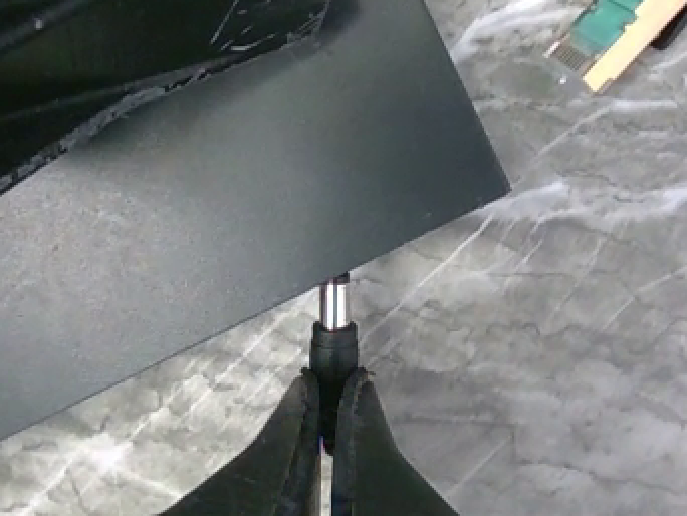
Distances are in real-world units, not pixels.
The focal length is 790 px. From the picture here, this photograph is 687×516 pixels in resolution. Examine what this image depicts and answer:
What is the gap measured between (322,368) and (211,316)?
0.073 feet

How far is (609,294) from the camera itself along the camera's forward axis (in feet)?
0.504

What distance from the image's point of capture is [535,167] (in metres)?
0.148

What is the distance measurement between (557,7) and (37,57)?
9.1 cm

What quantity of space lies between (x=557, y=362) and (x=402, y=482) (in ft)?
0.247

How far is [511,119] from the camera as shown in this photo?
146 millimetres

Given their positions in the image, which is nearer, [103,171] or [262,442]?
[262,442]

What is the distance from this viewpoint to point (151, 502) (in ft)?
0.569

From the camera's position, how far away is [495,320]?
0.157 metres

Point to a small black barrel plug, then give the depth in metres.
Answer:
(332, 348), 0.140 metres

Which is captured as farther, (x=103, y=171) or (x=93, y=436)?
(x=93, y=436)

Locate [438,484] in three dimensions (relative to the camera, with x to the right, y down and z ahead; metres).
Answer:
(0.020, 0.049, 0.167)

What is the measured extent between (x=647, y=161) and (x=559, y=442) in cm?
6.0

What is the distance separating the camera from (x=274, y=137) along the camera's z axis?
0.137 m

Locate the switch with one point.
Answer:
(105, 284)

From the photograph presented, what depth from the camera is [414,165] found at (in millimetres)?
137

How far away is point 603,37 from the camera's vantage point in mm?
131

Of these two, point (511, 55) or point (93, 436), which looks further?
point (93, 436)

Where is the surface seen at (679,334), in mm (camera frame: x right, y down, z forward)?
(67, 15, 155)
